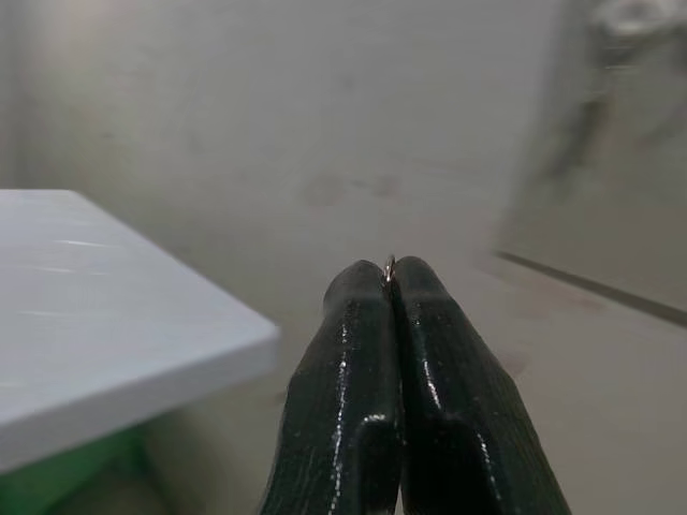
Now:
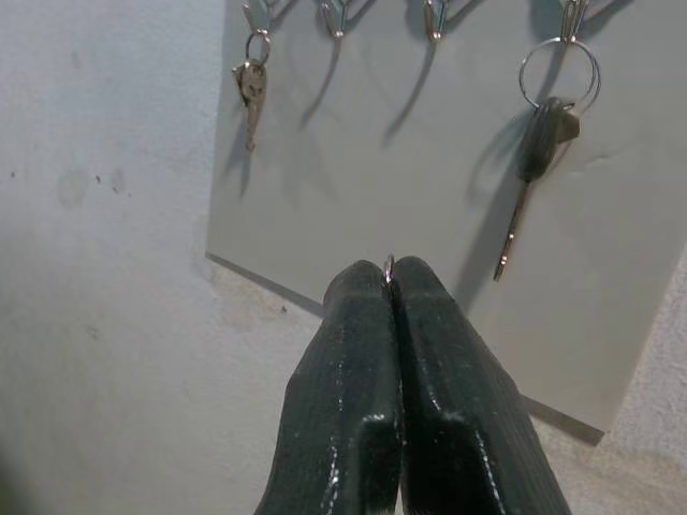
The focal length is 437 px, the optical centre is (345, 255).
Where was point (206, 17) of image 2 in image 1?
[531, 48]
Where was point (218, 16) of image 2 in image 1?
[547, 48]
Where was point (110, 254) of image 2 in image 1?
[363, 250]
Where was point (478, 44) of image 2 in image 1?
out of view
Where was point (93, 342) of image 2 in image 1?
hidden
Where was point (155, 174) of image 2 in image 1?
[438, 181]
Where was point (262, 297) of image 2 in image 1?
[570, 294]
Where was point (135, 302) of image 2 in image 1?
hidden
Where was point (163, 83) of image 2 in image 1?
[463, 103]
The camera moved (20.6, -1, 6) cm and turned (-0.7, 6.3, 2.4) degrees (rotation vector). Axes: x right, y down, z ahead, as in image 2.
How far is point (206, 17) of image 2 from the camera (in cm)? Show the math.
In image 1: (531, 48)
Lens distortion: small
Corrected for the turn = (531, 48) rotated by (0.7, -6.3, -2.4) degrees = (469, 43)
Parallax in x = 469 - 206 = 263 px
Pixels from centre = 469 - 345 = 124 px
Depth = (focal length * move right - pixels from centre * move ahead) / parallax = (437 * 20.6 - 124 * 6) / 263 = (9002.2 - 744) / 263 = 8258.2 / 263 = 31.4 cm
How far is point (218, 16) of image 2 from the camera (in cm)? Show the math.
In image 1: (547, 48)
Lens distortion: small
Corrected for the turn = (547, 48) rotated by (0.7, -6.3, -2.4) degrees = (484, 43)
Parallax in x = 484 - 218 = 266 px
Pixels from centre = 484 - 345 = 139 px
Depth = (focal length * move right - pixels from centre * move ahead) / parallax = (437 * 20.6 - 139 * 6) / 266 = (9002.2 - 834) / 266 = 8168.2 / 266 = 30.7 cm
